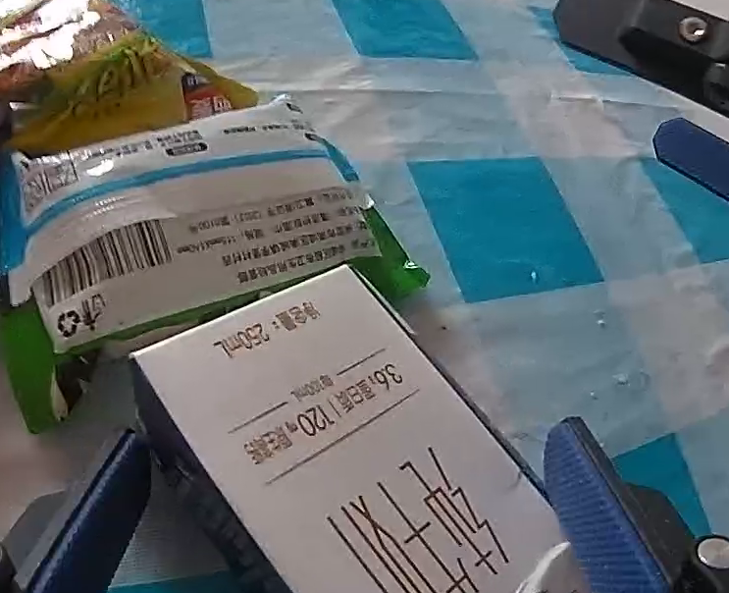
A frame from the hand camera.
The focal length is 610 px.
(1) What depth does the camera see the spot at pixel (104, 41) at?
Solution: About 143 mm from the camera.
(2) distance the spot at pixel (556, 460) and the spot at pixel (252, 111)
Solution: Roughly 115 mm.
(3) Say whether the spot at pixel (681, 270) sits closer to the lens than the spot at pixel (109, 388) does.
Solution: no
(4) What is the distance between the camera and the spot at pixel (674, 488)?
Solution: It's about 160 mm away.
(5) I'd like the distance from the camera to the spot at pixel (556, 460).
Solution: About 110 mm.
